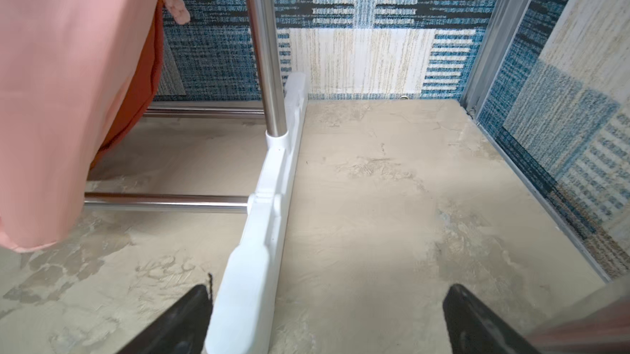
[request] gripper to the fabric at (67, 28): go left or go right?
[reply] left
[request] Estimate the vertical offset, in the tool frame, from the end-effector axis to the fabric at (67, 28). Use inches.
[reply] up by 3.6
[request] how far ahead of the gripper tips is the fabric at (67, 28) along its axis
Use inches. Digits only.
[reply] 3.1
